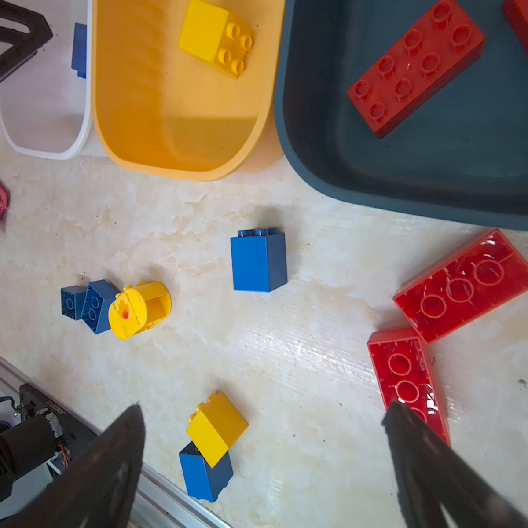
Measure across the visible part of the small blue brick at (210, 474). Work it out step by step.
True size ≈ 4.5 cm
Opposite edges: (181, 466), (228, 480)
Apparent size = √((228 - 181)² + (480 - 466)²) = 49 px
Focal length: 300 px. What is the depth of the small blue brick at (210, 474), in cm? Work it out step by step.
Depth = focal length × true size / apparent size = 300 × 4.5 / 49 = 27.6 cm
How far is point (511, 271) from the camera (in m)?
0.154
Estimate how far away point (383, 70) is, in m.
0.169
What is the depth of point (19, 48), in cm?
22.4
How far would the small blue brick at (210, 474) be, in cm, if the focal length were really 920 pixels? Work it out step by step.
Depth = focal length × true size / apparent size = 920 × 4.5 / 49 = 84.5 cm
